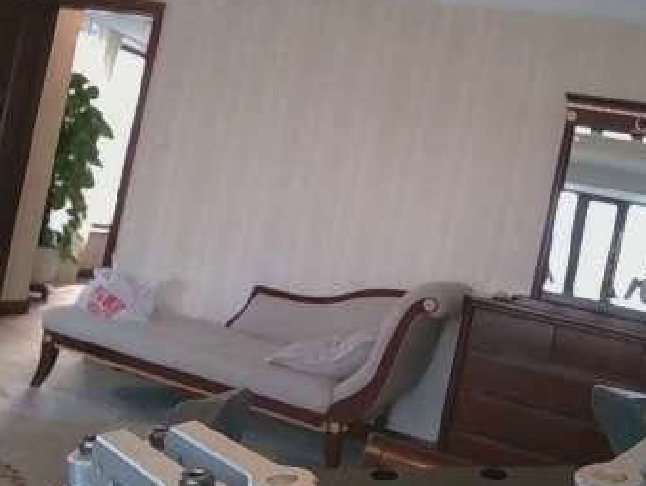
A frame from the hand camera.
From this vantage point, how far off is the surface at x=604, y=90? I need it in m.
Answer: 3.364m
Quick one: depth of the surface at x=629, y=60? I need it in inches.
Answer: 131.1in
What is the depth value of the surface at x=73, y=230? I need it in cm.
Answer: 537.1cm
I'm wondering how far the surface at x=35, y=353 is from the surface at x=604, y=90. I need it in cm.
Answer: 312.9cm
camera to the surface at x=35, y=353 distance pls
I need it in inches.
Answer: 159.1in
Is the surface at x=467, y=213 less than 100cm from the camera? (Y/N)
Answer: N
